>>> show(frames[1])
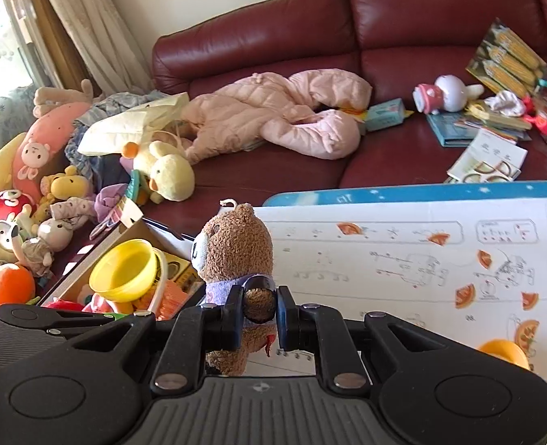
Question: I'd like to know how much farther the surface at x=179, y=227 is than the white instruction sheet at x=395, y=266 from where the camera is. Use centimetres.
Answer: Estimated 24.2 centimetres.

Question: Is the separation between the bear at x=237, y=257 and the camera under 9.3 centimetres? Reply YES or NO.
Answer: NO.

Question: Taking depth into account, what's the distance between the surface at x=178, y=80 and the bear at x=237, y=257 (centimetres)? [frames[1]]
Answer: Estimated: 127.2 centimetres.

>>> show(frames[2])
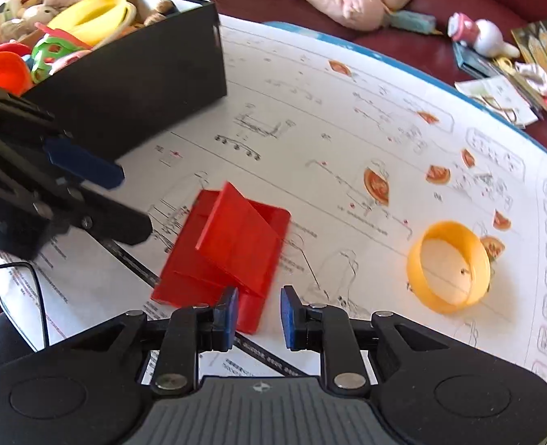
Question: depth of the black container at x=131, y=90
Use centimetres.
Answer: I'd say 23.3 centimetres.

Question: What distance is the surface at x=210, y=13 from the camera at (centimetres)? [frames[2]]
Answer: Approximately 22.7 centimetres.

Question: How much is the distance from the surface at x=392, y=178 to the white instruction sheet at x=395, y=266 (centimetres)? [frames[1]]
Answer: 27.0 centimetres or so.

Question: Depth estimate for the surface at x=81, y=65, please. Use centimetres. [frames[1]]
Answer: About 124.4 centimetres.

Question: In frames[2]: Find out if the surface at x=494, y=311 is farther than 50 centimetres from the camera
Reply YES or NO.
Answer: NO.

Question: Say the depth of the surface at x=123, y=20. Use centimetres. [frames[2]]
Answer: Its depth is about 24.8 centimetres.

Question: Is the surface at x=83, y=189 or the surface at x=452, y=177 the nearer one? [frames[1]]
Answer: I'd say the surface at x=452, y=177.

